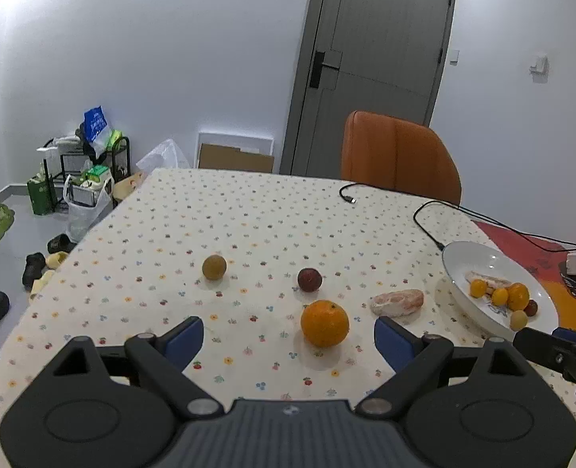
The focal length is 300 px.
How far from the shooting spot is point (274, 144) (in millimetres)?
1750

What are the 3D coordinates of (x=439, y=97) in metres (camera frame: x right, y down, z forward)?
(0.950, -0.877, 1.551)

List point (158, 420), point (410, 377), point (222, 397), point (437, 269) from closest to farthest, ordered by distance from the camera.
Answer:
1. point (158, 420)
2. point (410, 377)
3. point (222, 397)
4. point (437, 269)

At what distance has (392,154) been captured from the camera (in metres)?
0.783

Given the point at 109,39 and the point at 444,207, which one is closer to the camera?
the point at 444,207

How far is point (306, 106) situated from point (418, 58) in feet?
2.586

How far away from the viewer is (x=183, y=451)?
0.042 m

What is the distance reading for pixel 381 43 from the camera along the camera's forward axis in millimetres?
1432

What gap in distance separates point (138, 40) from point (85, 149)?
29.48 inches

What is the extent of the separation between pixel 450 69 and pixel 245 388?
1.933 metres

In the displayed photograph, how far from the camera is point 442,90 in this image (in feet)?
4.946

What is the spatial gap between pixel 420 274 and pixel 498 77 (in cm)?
132.0

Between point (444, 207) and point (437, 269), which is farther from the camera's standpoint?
point (444, 207)

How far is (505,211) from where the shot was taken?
3.353 ft

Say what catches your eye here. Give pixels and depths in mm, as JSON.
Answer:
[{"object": "orange", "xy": [324, 323], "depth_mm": 235}, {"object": "bench", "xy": [254, 223], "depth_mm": 421}, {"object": "white plate", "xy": [464, 259], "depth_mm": 386}, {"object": "dark red fruit", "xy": [309, 280], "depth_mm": 305}]

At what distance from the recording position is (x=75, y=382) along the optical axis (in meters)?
0.055

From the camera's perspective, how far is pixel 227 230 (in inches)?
15.58

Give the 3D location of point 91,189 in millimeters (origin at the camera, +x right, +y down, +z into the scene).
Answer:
(-1080, -260, 1358)
